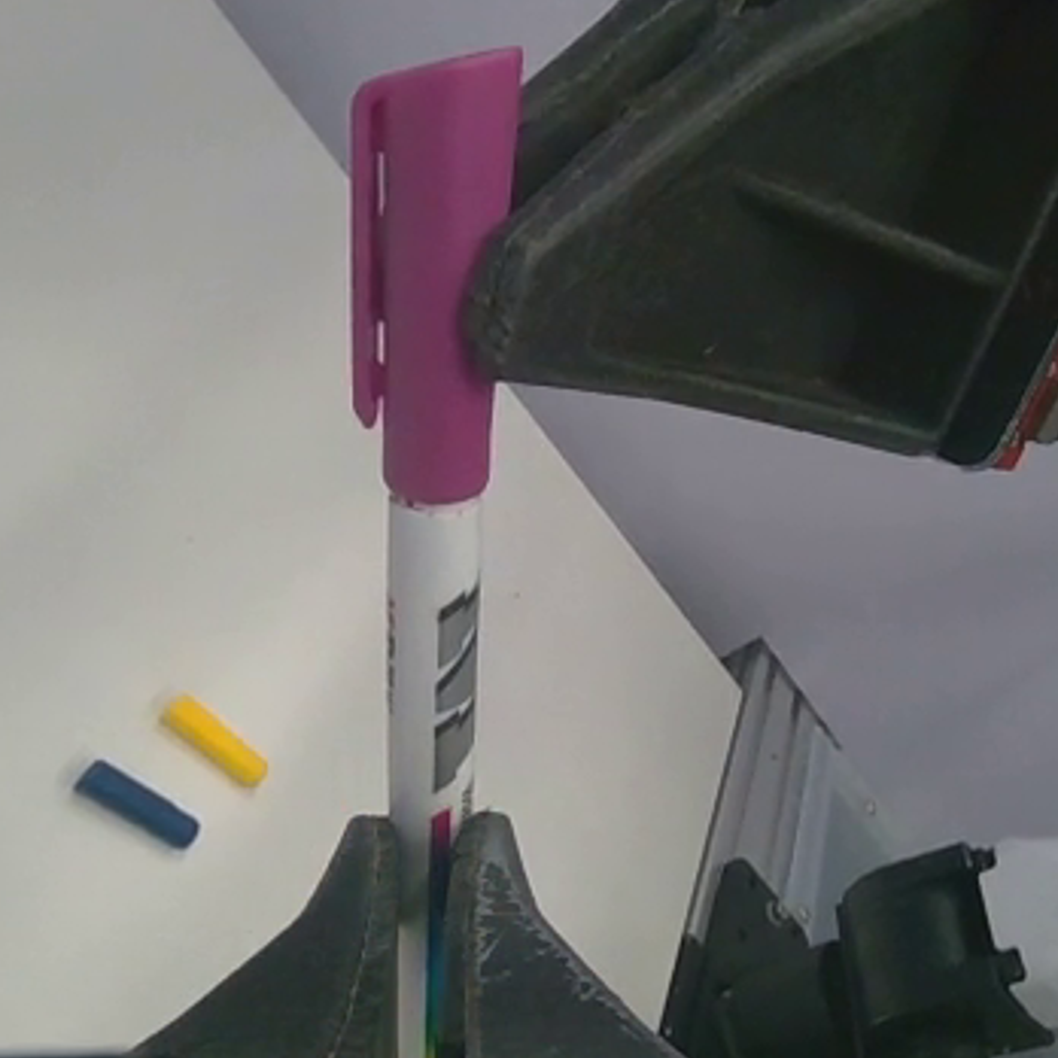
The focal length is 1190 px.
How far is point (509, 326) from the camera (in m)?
0.11
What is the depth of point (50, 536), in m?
0.40
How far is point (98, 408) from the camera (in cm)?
43.8
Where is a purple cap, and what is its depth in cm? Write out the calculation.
Pixel: (436, 126)
Opposite edges: (415, 503), (438, 66)
Apparent size = √((438 - 415)² + (503 - 66)²) = 438 px
True size ≈ 4.0 cm
Depth = focal length × true size / apparent size = 1190 × 4.0 / 438 = 10.9 cm
